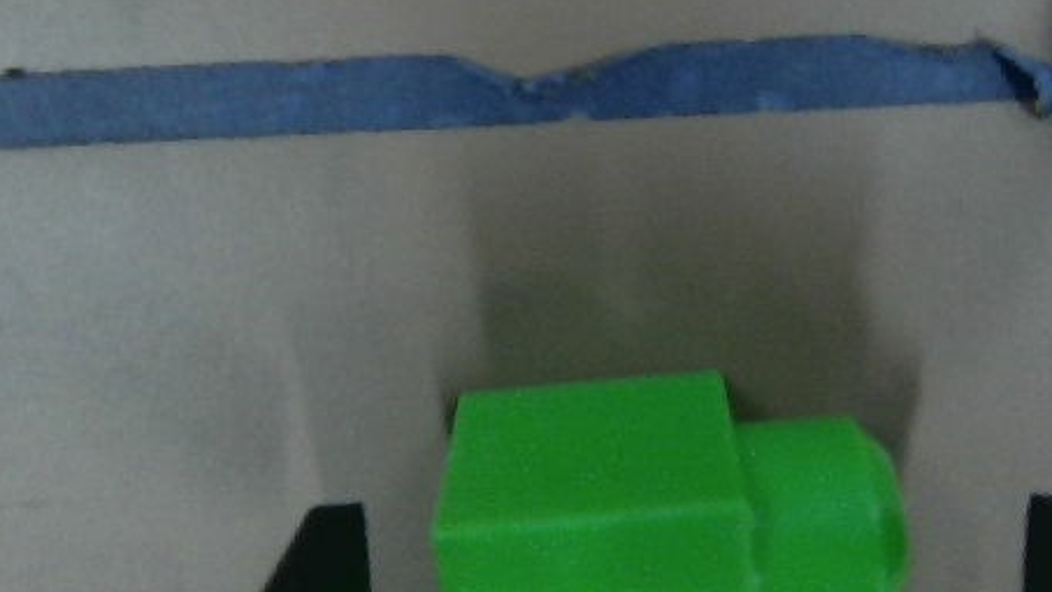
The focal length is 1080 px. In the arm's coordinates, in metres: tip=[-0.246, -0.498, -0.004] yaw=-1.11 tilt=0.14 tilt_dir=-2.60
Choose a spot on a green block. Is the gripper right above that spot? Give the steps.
Green block: pixel (639, 532)
Going straight down, the gripper lands at: (690, 525)
Error right in the image ~ -0.008 m
Error up in the image ~ 0.020 m
Image right, in the arm's axes = (cos(yaw), sin(yaw)) = (cos(-1.11), sin(-1.11)) = (0.445, -0.896)
Image up, in the arm's axes = (-sin(yaw), cos(yaw)) = (0.896, 0.445)
Move = error right * image right + error up * image up = -0.008 * (0.445, -0.896) + 0.020 * (0.896, 0.445) = (0.014, 0.016) m
Goal = tip + move = (-0.246, -0.498) + (0.014, 0.016) = (-0.232, -0.482) m
Length of the move = sqrt(0.014**2 + 0.016**2) = 0.021 m
Lined up (within 0.02 m)? 0.021 >= 0.02, so no
